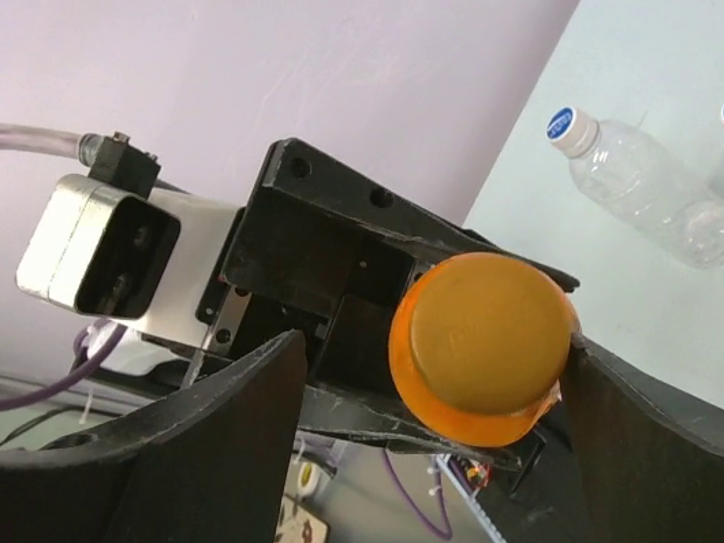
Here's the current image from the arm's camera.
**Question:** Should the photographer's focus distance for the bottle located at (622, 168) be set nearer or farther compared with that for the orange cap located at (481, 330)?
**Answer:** farther

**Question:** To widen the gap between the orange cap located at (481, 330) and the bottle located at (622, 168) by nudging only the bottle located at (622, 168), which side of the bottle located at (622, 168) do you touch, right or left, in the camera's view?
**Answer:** left

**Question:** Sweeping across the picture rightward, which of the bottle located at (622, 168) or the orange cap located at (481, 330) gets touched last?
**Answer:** the bottle

